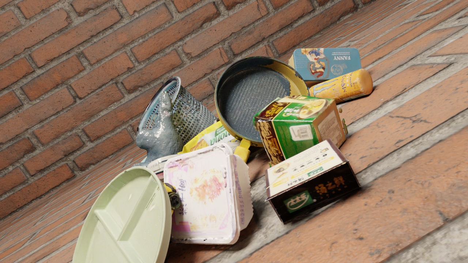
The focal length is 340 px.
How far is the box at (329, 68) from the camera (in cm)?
84.1
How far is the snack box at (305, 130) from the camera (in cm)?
57.3
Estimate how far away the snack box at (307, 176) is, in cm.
46.1
